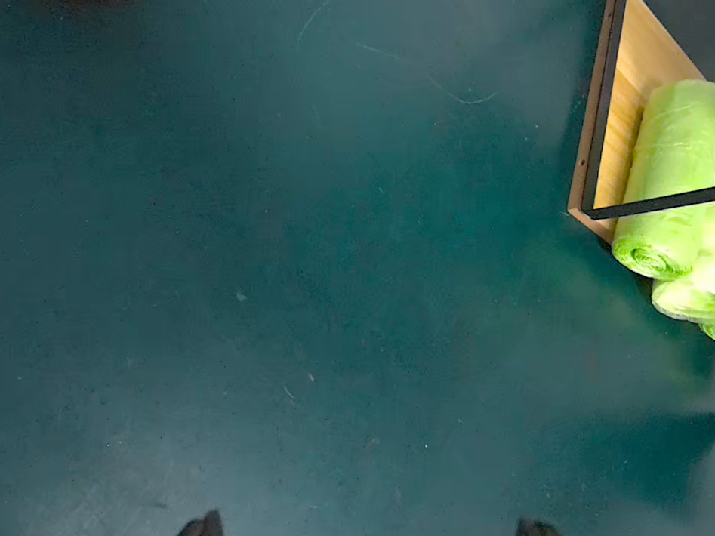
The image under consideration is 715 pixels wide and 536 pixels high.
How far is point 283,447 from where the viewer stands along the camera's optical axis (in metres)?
0.230

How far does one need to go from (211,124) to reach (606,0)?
1.133 ft

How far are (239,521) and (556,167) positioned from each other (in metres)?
0.283

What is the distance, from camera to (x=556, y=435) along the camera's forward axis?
12.72 inches

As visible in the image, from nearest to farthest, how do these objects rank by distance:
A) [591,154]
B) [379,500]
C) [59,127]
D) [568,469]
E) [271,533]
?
[59,127] < [271,533] < [379,500] < [568,469] < [591,154]

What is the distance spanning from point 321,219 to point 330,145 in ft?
0.119

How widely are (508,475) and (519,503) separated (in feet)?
0.061

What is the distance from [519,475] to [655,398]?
158mm

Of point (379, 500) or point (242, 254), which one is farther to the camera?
point (379, 500)

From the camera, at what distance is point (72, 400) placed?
191mm

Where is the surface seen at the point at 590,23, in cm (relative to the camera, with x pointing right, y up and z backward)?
(18.0, 17.6, -38.5)

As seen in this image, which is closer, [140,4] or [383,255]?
[140,4]

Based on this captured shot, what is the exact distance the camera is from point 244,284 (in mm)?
228

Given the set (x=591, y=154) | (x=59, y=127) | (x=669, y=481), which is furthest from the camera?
(x=669, y=481)

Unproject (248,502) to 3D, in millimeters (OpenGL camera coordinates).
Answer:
(-46, -94, -220)

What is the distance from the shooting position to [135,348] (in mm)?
204

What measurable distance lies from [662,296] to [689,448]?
0.435 feet

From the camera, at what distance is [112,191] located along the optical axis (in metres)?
0.205

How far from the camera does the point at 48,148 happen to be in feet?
0.638

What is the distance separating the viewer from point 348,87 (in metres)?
0.266

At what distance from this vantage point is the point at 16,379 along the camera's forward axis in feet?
0.601

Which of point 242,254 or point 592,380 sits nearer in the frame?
point 242,254

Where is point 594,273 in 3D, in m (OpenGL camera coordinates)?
(0.171, -0.004, -0.359)
